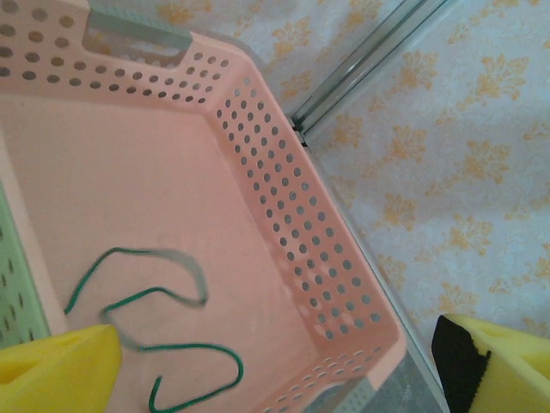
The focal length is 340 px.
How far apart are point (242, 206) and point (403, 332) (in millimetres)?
176

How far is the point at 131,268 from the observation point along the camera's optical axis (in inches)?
9.06

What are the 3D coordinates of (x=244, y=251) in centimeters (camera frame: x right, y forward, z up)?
(-2.3, 30.1, -3.9)

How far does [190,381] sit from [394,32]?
43.8 centimetres

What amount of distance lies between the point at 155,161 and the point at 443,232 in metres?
0.367

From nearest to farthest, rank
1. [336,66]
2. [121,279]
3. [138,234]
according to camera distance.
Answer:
[121,279], [138,234], [336,66]

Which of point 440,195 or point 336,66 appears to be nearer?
point 440,195

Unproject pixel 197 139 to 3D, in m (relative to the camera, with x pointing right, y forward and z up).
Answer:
(-0.073, 0.335, 0.067)

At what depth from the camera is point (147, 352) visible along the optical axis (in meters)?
0.210

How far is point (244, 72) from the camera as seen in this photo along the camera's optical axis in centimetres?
31.8

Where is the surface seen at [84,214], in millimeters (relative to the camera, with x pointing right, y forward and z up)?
(-127, 228, -5)

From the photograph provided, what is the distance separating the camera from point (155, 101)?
311 millimetres

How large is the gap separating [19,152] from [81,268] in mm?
89

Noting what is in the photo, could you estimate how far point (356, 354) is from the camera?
256 mm

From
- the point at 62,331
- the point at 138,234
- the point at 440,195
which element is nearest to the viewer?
the point at 62,331

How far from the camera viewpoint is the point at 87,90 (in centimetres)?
26.5

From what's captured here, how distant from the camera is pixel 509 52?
14.49 inches

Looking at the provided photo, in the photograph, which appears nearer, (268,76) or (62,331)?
(62,331)

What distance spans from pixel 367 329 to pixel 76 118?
28.0 cm

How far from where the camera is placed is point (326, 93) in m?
0.496

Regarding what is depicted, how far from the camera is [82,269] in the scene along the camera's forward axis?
0.210m

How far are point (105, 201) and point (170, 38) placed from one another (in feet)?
0.450

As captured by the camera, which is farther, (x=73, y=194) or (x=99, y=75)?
(x=99, y=75)
